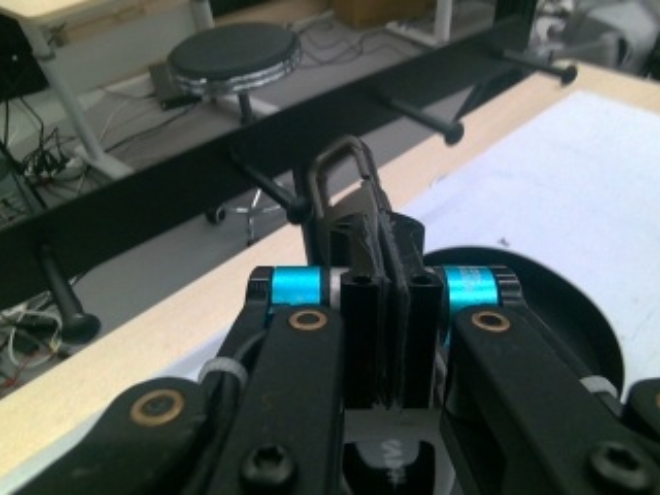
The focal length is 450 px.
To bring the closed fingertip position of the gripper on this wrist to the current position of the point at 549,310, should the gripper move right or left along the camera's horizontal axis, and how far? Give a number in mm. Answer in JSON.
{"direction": "right", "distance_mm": 143}

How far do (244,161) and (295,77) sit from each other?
1.984m

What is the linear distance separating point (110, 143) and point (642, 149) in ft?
5.843

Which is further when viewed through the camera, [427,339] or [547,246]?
[547,246]

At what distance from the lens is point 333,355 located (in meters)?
0.066

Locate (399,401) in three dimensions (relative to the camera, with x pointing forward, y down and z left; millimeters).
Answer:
(87, 30, -13)

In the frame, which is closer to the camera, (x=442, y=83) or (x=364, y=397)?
(x=364, y=397)

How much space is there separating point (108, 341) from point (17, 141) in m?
1.853

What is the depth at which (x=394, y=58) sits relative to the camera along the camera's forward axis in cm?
204.6

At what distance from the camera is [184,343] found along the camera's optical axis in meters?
0.341

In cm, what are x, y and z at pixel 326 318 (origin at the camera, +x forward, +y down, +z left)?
(7.5, 1.2, 0.1)

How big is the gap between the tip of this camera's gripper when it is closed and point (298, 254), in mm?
288

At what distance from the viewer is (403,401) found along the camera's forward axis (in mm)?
87

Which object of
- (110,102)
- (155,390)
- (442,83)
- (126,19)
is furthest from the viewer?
(110,102)

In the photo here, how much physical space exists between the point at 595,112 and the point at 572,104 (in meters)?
0.028

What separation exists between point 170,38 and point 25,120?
0.769 m

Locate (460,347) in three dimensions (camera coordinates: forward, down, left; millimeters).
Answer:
(73, 16, -21)

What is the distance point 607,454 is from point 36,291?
147mm

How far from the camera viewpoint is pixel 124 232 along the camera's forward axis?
0.142 meters

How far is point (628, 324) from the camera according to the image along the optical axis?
304mm

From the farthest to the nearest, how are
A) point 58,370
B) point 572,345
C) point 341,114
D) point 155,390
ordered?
1. point 58,370
2. point 572,345
3. point 341,114
4. point 155,390

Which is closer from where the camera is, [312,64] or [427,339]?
[427,339]

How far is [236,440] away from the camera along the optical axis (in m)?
0.051

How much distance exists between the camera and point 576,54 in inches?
65.09

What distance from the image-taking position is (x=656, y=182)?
40.3 cm

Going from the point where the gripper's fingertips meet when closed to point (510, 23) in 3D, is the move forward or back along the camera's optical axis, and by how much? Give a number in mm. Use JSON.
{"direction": "forward", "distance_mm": 92}

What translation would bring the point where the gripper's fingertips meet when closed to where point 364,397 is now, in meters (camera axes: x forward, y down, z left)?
(-0.026, 0.022, 0.004)
